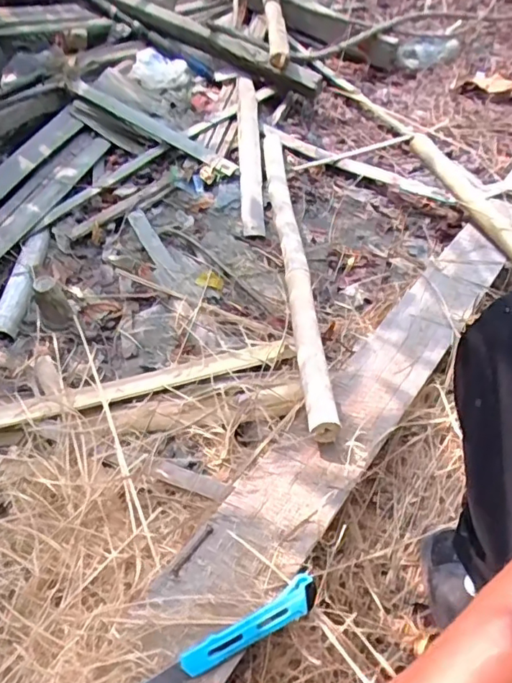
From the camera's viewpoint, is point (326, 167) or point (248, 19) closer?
point (326, 167)

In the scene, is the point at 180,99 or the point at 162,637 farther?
the point at 180,99

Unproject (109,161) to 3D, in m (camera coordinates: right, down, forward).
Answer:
(-0.347, -0.428, 1.283)

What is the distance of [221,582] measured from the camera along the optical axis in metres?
0.534

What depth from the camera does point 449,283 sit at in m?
0.880

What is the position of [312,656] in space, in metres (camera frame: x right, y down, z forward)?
(0.061, 0.341, 0.584)

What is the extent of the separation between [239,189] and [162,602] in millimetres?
883

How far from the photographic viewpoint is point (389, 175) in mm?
1226

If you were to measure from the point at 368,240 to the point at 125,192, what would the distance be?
0.538 m

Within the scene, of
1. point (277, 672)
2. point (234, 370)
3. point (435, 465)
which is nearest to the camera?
point (277, 672)

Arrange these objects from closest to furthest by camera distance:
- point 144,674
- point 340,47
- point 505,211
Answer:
point 144,674, point 505,211, point 340,47

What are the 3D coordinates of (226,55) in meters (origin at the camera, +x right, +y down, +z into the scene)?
(-0.085, -0.816, 1.543)

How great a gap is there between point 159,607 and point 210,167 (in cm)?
94.1

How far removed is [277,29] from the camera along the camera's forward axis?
1.523 metres

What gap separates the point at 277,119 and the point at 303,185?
0.343 meters

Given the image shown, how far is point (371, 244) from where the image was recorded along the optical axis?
1.089m

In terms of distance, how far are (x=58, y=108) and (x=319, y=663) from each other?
1.314 metres

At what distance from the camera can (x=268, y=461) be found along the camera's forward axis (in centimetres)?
63.3

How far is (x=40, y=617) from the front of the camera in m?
0.581

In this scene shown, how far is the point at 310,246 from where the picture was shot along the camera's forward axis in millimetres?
1091

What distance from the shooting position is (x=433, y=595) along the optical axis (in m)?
0.668

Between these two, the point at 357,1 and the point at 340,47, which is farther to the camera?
the point at 357,1

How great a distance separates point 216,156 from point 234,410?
0.672 m
